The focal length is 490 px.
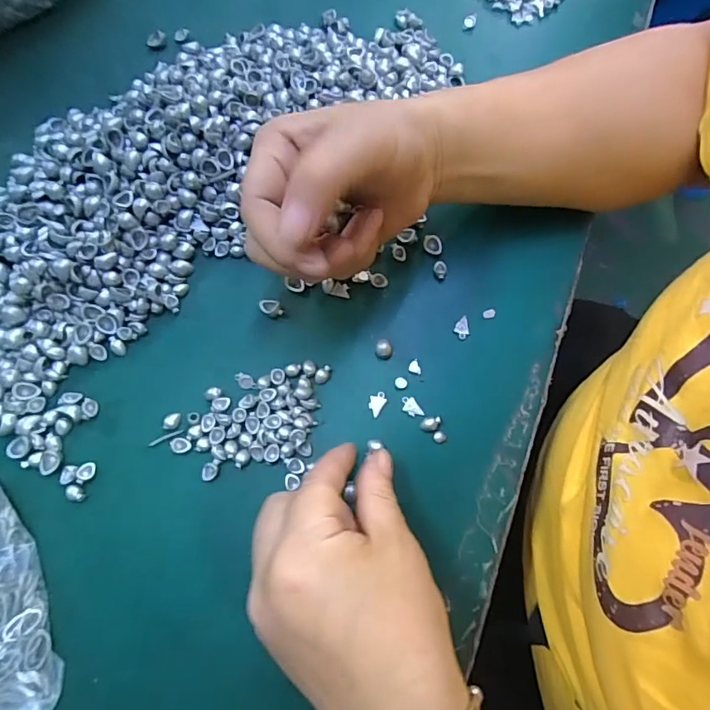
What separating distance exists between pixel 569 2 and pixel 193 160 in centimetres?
29.9

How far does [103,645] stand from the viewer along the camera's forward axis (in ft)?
0.78

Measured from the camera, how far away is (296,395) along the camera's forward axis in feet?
0.88

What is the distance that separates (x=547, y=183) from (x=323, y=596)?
232 mm

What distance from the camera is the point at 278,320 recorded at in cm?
28.6

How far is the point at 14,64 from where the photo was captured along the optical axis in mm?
348

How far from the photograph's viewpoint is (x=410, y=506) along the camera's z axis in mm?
251

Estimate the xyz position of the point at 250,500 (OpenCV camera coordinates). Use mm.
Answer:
(-53, 75, 256)

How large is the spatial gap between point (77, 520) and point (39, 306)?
11.9cm

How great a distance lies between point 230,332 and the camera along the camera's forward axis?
285mm

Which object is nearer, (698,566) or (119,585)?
(698,566)

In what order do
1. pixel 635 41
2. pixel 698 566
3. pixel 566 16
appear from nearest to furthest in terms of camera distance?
pixel 698 566 → pixel 635 41 → pixel 566 16

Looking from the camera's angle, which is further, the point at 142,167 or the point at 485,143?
the point at 142,167

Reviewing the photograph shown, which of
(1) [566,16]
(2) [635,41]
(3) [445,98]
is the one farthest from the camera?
(1) [566,16]

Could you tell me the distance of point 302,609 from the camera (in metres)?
0.17

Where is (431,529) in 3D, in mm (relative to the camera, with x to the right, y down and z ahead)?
(39, 89, 248)

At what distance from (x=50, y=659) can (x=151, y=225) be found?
0.23m

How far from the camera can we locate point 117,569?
0.818 feet

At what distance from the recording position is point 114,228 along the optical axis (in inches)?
11.48

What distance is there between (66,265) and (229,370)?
10.9cm

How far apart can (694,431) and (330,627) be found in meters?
0.16

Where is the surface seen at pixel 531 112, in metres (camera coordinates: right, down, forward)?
(0.089, -0.122, 0.239)

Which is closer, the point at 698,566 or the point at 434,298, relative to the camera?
the point at 698,566
